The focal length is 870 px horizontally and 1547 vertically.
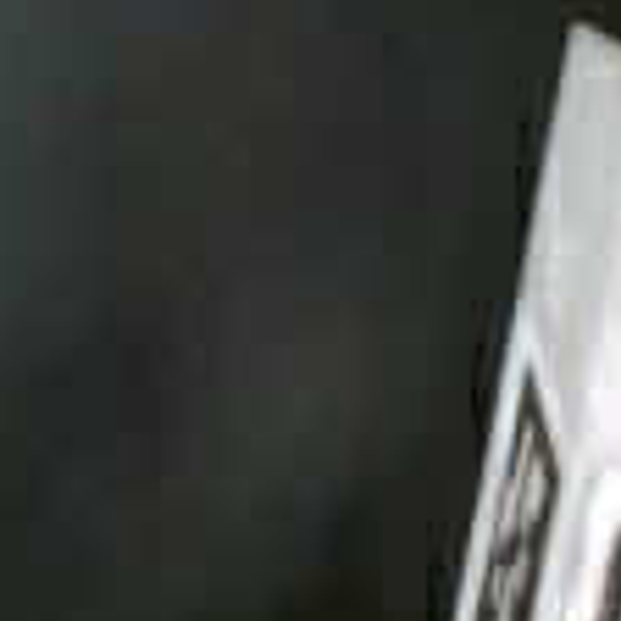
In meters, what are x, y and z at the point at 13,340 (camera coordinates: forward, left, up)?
(0.107, 0.035, -0.002)

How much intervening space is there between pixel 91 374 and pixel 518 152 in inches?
2.07

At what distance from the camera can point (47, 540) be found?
0.111 meters

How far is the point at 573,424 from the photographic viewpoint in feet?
0.255

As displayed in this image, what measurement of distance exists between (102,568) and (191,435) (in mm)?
15

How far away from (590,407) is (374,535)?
0.126 feet

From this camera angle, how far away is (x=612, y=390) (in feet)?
0.244

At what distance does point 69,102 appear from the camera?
0.337 ft

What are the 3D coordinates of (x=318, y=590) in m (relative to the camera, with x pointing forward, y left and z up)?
(0.110, -0.001, -0.020)

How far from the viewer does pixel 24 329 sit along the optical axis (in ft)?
0.351

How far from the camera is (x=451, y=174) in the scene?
10.1 centimetres

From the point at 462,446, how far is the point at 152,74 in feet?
0.144

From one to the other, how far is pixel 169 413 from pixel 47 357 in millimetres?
15

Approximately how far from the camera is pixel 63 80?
10.3 cm

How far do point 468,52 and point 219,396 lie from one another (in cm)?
3.7

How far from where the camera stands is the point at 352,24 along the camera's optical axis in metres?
0.100

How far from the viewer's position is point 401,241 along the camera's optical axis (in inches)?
4.04

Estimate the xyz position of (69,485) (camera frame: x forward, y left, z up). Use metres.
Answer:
(0.110, 0.029, -0.012)
